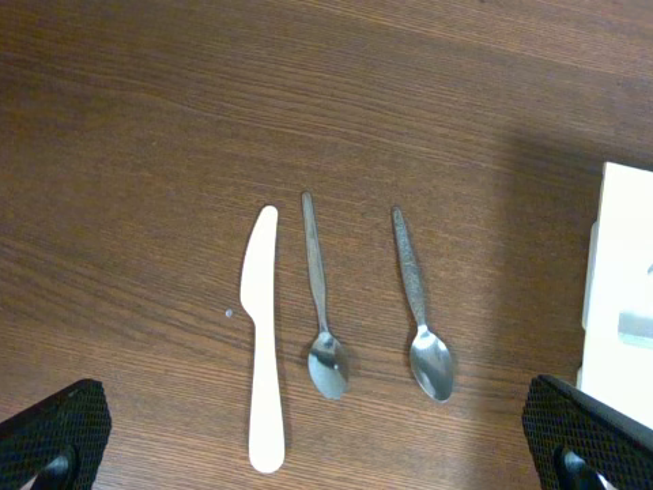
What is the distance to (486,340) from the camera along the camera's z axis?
0.306 meters

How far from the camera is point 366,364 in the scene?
0.298 meters

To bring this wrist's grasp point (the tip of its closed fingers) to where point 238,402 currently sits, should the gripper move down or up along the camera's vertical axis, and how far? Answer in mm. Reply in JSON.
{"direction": "down", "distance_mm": 69}

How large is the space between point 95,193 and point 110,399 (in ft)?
0.463

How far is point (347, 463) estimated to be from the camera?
0.285 m

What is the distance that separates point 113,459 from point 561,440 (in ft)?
0.928

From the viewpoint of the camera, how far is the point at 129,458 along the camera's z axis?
0.278 metres

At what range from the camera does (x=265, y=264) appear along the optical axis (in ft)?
1.006

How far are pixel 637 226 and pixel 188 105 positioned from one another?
33.5cm

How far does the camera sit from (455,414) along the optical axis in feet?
0.970

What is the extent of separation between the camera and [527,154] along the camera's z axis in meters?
0.335

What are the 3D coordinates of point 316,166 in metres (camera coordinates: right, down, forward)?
(-0.008, -0.057, 0.323)

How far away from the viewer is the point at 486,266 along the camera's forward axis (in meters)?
0.316

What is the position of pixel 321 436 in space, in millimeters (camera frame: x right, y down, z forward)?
(-3, 125, 288)

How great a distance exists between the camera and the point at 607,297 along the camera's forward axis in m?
0.263

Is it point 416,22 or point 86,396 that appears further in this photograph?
point 416,22

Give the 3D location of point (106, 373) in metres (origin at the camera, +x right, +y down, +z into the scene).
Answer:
(-0.145, 0.085, 0.287)

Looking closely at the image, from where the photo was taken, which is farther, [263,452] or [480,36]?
[480,36]

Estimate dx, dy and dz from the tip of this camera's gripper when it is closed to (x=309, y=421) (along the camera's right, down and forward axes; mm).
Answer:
(-9, 82, 194)

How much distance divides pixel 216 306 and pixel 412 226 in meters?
0.148

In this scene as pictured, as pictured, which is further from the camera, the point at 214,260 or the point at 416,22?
the point at 416,22

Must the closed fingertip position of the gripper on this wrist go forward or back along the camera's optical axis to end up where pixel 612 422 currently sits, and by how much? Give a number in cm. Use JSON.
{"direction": "back", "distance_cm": 2.4}

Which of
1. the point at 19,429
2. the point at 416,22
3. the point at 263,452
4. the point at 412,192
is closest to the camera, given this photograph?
the point at 19,429

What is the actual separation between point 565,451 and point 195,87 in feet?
1.069

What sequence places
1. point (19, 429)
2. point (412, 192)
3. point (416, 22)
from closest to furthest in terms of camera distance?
1. point (19, 429)
2. point (412, 192)
3. point (416, 22)

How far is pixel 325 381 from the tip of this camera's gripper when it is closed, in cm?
20.5

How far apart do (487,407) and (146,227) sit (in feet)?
0.868
